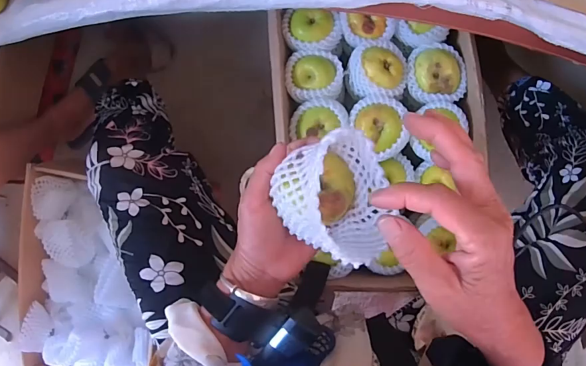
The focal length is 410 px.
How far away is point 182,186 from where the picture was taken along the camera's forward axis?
49.5cm

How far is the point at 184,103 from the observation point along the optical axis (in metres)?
0.843

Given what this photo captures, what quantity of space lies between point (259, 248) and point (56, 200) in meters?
0.461

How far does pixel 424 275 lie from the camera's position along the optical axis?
22.0 centimetres

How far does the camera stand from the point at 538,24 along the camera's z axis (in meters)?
0.313

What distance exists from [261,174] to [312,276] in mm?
233

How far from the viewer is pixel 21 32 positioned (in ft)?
1.362

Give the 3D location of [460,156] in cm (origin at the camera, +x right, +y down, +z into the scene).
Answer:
(9.8, -1.8, 22.5)

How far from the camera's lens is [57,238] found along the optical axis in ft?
1.843

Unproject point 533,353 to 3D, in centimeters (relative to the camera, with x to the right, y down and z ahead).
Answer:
(17.0, 11.2, 23.0)

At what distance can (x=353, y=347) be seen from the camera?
0.344m

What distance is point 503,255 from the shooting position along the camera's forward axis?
0.673 ft

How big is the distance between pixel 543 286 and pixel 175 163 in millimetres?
460

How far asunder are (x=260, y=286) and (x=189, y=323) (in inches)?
2.61

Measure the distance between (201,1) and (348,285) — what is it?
382 millimetres

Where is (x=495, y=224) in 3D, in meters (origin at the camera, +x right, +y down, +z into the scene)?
(0.111, 0.020, 0.203)

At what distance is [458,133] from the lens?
0.236 m
